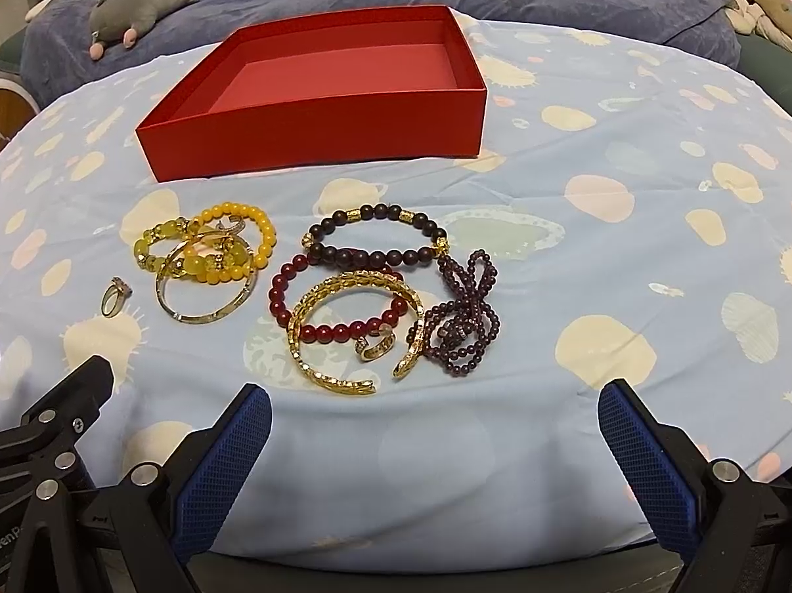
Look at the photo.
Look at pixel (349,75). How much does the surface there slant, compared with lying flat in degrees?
1 degree
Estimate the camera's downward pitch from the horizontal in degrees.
54 degrees
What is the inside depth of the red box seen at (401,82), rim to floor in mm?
47 mm
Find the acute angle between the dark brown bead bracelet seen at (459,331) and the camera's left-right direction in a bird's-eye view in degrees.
83 degrees
